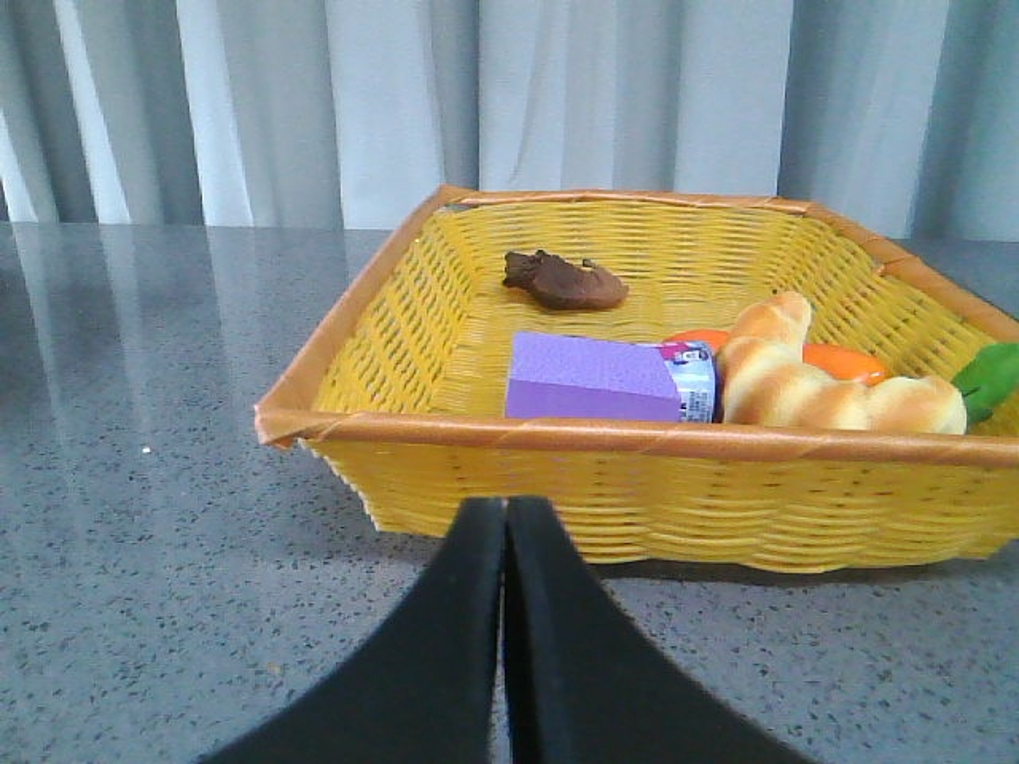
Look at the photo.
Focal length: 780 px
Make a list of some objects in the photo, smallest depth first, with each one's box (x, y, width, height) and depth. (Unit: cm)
1. purple box: [505, 331, 175, 91]; 28.1 cm
2. green vegetable: [952, 342, 67, 83]; 30.9 cm
3. twisted bread: [718, 291, 248, 144]; 32.4 cm
4. orange carrot: [667, 328, 223, 57]; 34.8 cm
5. yellow basket: [256, 186, 763, 385]; 35.8 cm
6. dark brown object: [503, 250, 126, 59]; 50.5 cm

